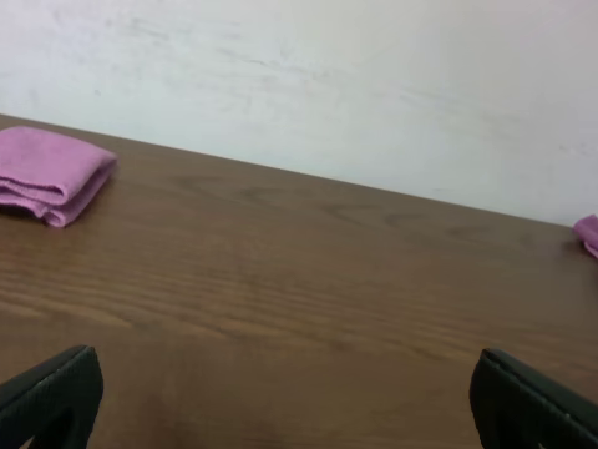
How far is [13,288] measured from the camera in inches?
11.76

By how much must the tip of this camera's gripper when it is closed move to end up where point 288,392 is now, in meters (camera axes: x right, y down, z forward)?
(-0.004, 0.088, 0.198)

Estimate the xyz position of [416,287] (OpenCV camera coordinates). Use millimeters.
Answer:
(131, 70, 456)

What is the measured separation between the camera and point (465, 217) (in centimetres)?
66.8

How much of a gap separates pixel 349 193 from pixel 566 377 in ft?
1.14

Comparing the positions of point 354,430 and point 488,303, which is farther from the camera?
point 488,303

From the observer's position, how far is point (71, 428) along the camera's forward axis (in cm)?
8.2

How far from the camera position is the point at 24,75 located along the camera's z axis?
0.52 m

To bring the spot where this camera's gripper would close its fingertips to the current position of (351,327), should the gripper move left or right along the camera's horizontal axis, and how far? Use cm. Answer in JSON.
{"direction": "right", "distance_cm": 5.2}

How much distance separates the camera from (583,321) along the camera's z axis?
49.5 cm

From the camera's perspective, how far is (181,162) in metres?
0.56

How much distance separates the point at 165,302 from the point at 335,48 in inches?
16.14

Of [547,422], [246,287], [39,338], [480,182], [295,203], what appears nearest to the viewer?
[547,422]

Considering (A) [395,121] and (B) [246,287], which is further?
(A) [395,121]

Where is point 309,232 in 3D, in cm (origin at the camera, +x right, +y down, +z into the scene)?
(1.2, 1.0, 49.3)

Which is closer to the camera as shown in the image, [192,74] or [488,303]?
[488,303]

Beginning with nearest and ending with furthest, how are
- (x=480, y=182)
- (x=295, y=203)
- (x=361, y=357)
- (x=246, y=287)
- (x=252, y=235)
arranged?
(x=361, y=357) < (x=246, y=287) < (x=252, y=235) < (x=295, y=203) < (x=480, y=182)

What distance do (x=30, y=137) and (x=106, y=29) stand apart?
19.5 cm

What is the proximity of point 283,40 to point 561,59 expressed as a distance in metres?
0.41

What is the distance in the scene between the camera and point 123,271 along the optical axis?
0.35 metres

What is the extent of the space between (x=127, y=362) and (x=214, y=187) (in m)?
0.29

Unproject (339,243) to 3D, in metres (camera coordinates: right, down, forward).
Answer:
(0.048, 0.023, 0.489)

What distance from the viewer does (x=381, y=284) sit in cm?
44.0

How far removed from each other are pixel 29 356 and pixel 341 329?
0.24 meters

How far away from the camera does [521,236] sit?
667 mm

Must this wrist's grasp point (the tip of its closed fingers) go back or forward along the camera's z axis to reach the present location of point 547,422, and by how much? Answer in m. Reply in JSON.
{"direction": "back", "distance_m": 0.024}

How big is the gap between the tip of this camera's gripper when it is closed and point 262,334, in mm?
245
